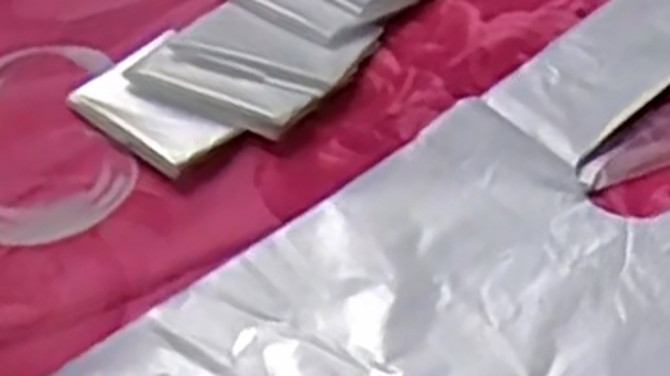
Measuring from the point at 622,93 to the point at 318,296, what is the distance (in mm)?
168

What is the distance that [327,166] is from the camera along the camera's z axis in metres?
0.476

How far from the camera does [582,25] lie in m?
0.524

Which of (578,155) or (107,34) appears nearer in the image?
(578,155)

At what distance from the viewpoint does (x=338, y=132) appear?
0.493 meters

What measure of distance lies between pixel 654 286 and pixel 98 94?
0.824 feet

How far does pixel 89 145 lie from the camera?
497 mm

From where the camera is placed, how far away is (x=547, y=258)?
434 millimetres

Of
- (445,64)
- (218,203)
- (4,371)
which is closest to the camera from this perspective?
(4,371)

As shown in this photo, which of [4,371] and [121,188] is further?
[121,188]

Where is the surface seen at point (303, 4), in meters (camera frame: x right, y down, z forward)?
(-0.015, -0.087, 0.543)

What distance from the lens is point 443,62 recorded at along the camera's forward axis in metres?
0.517

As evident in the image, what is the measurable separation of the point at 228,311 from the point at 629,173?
172mm

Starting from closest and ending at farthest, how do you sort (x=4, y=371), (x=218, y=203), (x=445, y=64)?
1. (x=4, y=371)
2. (x=218, y=203)
3. (x=445, y=64)

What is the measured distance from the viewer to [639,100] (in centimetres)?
49.3

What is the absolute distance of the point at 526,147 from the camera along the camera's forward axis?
470 millimetres

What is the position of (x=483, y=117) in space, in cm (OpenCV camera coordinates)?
(6.2, -2.9, 48.1)

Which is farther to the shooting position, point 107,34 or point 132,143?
point 107,34

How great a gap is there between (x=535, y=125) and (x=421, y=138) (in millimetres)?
49

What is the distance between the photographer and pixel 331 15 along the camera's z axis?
0.536m

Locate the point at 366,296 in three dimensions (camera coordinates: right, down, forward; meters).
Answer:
(0.012, 0.040, 0.423)

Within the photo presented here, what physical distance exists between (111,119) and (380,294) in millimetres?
156

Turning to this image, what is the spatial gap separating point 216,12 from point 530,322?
0.223m
